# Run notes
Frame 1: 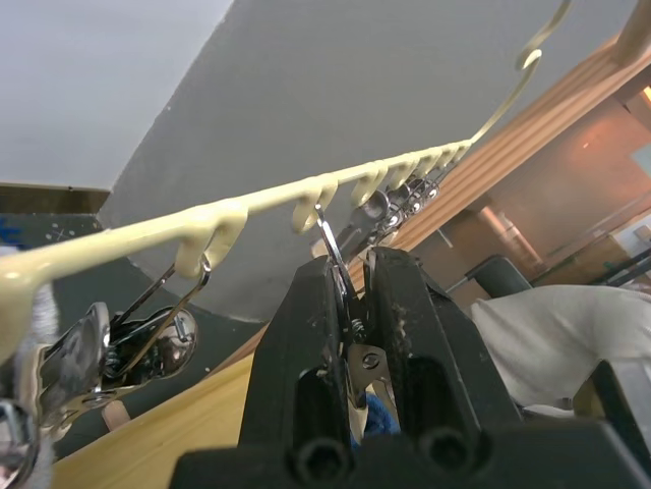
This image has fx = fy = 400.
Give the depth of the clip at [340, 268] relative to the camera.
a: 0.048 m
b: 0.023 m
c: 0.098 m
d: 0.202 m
c: 0.098 m
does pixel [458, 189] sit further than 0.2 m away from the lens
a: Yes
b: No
a: Yes
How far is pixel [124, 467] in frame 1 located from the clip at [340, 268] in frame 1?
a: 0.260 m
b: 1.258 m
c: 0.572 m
a: 0.260 m
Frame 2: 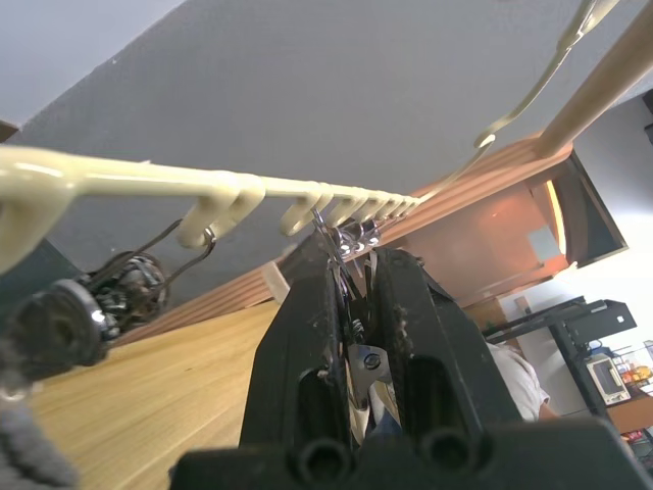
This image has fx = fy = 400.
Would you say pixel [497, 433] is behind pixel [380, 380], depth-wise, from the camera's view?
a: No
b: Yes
a: No
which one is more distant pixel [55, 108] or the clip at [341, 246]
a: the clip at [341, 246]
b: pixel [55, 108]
b: pixel [55, 108]
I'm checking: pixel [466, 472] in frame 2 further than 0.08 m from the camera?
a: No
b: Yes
a: No
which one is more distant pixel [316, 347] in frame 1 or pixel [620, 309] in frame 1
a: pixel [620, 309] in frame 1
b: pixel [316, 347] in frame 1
a: pixel [620, 309] in frame 1
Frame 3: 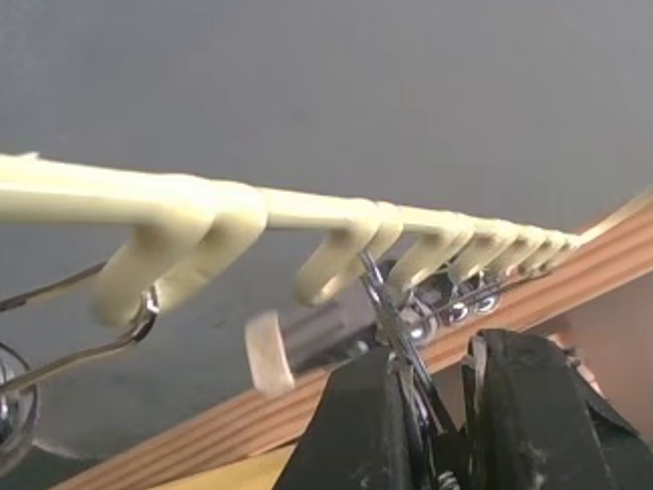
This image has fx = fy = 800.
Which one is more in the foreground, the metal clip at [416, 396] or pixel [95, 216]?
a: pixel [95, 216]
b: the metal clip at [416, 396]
a: pixel [95, 216]
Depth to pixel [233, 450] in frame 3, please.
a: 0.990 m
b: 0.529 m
b: 0.529 m
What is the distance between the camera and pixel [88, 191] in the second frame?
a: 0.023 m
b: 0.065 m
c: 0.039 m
b: 0.065 m
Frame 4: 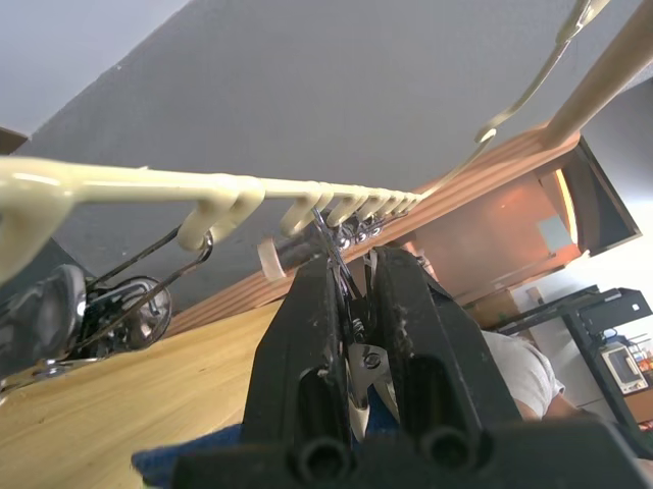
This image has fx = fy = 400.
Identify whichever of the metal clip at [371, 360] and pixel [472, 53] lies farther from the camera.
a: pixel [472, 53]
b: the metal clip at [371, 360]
a: pixel [472, 53]
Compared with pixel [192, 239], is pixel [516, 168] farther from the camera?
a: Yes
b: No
a: Yes
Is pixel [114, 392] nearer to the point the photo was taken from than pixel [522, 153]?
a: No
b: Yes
b: Yes
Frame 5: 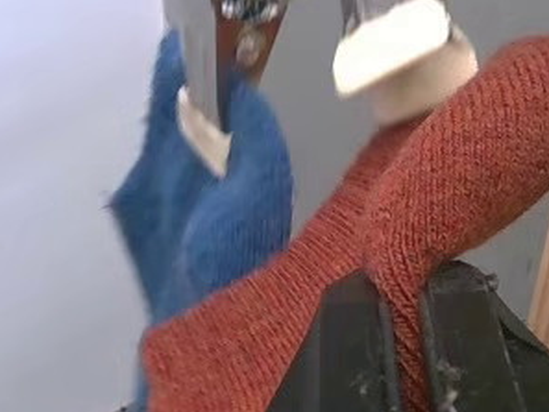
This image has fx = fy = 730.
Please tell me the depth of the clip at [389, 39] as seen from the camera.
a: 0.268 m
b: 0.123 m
b: 0.123 m
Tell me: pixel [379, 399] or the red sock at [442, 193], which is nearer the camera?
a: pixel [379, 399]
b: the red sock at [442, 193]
a: pixel [379, 399]
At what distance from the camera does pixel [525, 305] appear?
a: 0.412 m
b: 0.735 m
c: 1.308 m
a: 0.412 m
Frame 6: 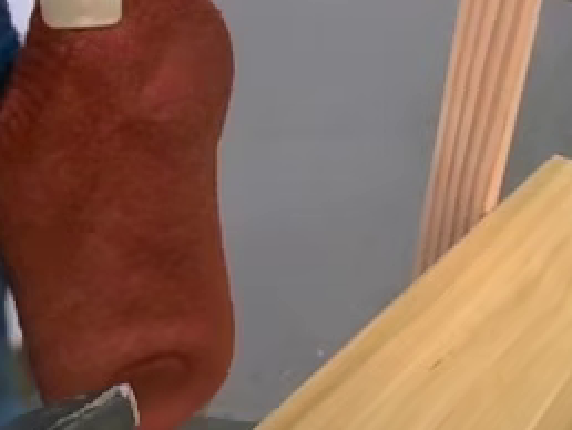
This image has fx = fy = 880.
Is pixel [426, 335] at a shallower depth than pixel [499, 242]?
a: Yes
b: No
a: Yes
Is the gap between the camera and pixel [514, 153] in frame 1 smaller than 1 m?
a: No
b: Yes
b: Yes
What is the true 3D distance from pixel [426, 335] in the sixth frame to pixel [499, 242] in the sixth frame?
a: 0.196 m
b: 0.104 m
b: 0.104 m
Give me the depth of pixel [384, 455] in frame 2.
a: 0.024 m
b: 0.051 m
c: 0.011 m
b: 0.051 m
